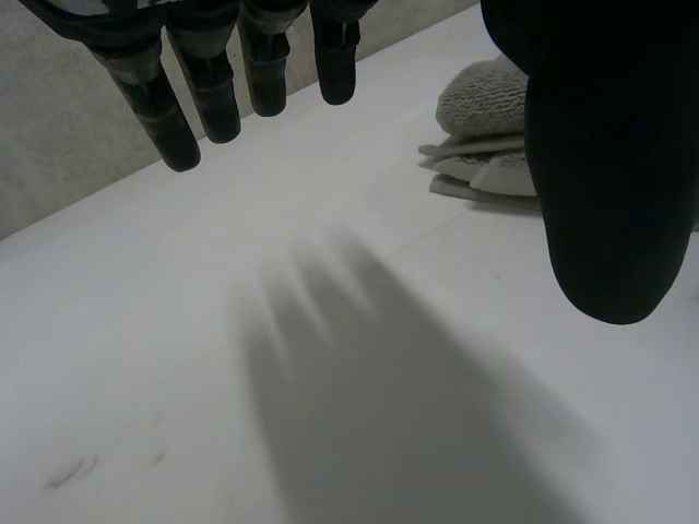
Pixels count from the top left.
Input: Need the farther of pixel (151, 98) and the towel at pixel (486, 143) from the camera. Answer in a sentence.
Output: The towel at pixel (486, 143) is the more distant one.
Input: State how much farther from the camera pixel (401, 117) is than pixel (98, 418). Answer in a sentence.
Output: That's about 18.9 cm.
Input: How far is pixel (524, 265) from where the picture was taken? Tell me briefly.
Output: Roughly 20.2 cm.
